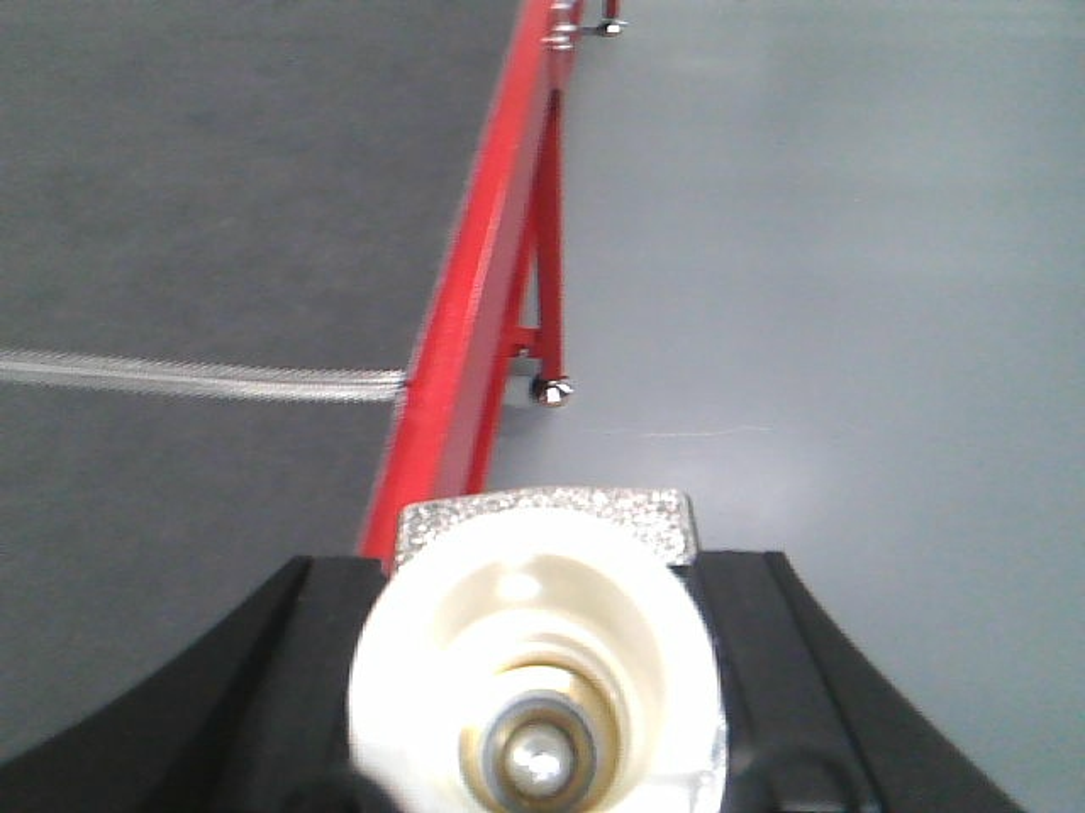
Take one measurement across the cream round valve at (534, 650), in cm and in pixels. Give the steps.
Actual size ≈ 4.0 cm
Edges: (355, 650), (714, 650)
Apparent size = 714 - 355 = 359 px
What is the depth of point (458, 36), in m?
0.857
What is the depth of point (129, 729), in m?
0.079
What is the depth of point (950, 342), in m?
1.674
